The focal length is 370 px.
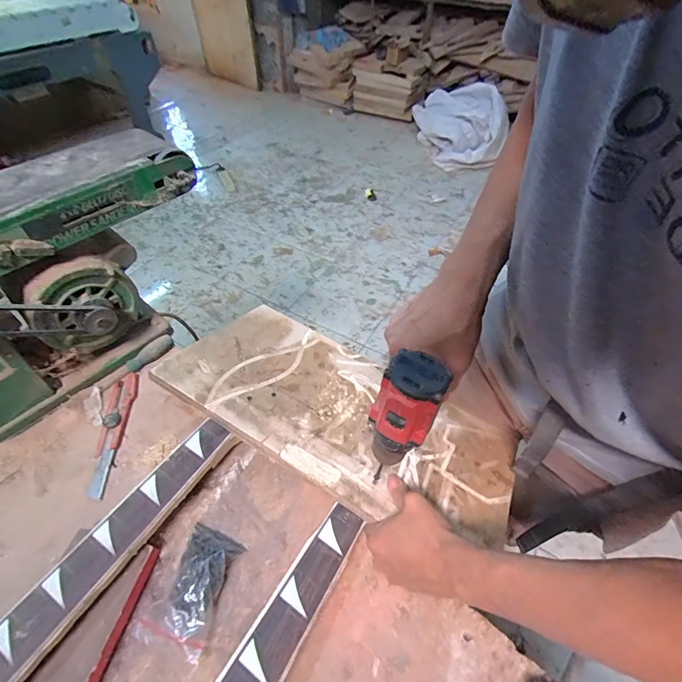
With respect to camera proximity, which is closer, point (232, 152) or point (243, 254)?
point (243, 254)

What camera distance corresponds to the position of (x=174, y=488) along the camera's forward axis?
1.449 ft

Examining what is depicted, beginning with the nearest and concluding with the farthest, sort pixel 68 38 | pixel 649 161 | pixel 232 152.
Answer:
pixel 649 161
pixel 68 38
pixel 232 152

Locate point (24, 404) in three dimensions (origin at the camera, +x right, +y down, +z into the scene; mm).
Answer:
(-445, 89, 524)

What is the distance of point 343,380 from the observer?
60.4 cm

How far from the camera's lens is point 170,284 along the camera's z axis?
1719mm

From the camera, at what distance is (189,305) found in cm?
163.4

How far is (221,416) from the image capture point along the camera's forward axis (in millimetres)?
498

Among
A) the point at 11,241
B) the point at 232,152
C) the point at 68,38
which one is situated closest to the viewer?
the point at 11,241

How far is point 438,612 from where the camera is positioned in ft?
1.357

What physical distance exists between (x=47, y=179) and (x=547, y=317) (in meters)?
0.592

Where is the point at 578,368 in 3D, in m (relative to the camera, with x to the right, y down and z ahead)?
(0.186, 0.021, 0.291)

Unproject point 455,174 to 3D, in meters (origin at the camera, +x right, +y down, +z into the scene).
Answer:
(0.709, -1.036, 2.309)

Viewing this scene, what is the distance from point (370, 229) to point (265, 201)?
0.663 metres

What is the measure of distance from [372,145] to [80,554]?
2707mm

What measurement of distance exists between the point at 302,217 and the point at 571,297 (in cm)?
198.9

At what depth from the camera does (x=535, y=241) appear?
27.4 cm

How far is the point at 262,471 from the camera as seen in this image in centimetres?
50.8

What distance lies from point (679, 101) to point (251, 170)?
259.7 cm

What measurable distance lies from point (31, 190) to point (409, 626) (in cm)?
67.2

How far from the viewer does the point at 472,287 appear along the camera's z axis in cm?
34.4

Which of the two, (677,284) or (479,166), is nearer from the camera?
(677,284)

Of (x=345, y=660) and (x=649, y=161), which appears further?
(x=345, y=660)
